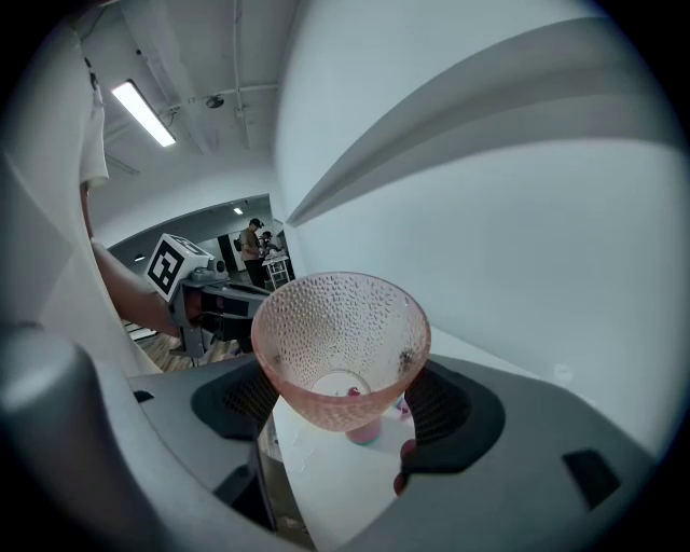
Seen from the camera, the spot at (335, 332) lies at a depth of 4 inches.
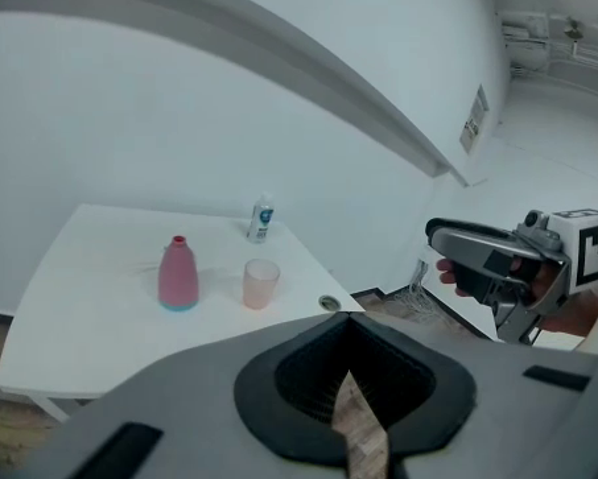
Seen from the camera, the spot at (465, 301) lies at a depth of 71 inches.
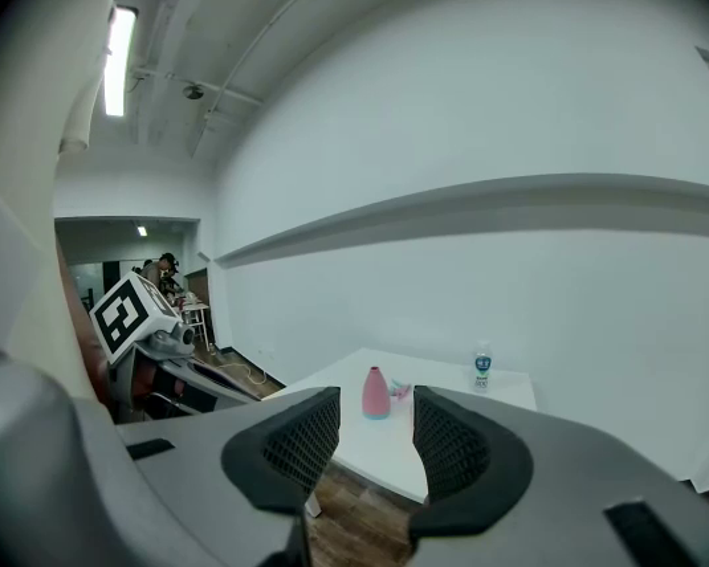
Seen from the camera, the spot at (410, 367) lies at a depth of 32 inches.
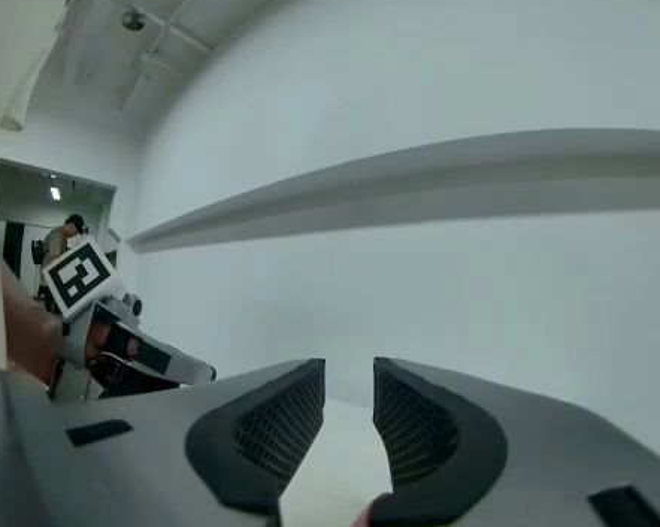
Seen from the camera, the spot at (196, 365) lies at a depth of 7 inches.
